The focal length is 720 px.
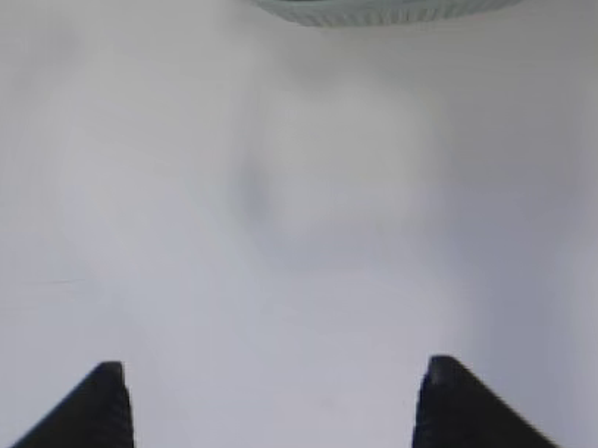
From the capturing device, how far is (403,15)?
12.08 inches

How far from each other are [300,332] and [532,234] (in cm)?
11.9

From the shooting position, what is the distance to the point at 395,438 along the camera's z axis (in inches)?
13.76

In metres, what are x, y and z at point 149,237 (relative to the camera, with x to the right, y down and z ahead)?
(-0.076, 0.007, 0.363)

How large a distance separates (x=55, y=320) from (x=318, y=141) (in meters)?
0.164

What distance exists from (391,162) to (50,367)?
204 millimetres

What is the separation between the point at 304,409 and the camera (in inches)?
13.97

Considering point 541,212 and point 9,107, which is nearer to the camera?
point 541,212

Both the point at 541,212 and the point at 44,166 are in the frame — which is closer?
the point at 541,212

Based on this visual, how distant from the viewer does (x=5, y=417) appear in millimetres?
376

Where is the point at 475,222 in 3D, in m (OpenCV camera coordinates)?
(0.083, -0.001, 0.341)

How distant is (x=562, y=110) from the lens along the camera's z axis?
335mm

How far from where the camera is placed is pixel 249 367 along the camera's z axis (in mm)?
358

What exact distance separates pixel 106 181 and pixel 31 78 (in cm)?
6.6

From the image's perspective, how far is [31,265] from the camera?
372mm

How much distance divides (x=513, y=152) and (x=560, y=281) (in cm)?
6.3

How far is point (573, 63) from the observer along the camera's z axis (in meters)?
0.333

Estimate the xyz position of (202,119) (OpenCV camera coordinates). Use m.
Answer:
(-0.048, -0.052, 0.357)

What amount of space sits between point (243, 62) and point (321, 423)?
181mm

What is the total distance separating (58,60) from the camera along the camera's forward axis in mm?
366
